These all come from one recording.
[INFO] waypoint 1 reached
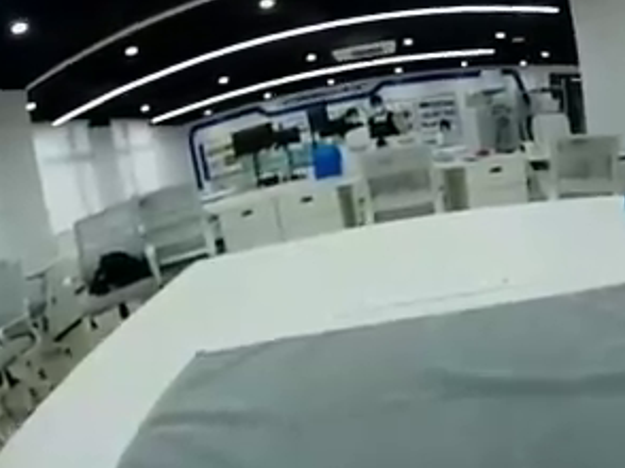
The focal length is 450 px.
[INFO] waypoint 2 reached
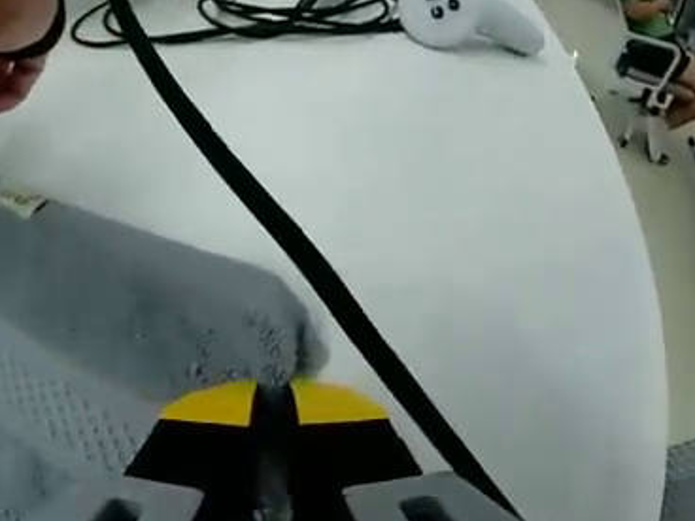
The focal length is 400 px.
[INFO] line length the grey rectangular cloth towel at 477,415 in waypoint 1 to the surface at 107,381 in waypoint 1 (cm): 50.7
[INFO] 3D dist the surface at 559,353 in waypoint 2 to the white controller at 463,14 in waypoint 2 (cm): 25.4
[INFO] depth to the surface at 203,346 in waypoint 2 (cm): 13.2
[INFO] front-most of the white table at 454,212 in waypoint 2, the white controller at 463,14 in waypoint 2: white table
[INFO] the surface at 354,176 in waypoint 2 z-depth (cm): 19.2
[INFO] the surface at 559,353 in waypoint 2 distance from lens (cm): 15.0
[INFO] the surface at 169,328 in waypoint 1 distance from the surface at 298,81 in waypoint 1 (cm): 581.3
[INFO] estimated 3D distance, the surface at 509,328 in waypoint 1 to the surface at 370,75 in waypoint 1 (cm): 600.6
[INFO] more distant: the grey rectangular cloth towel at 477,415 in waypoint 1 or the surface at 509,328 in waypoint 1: surface at 509,328 in waypoint 1
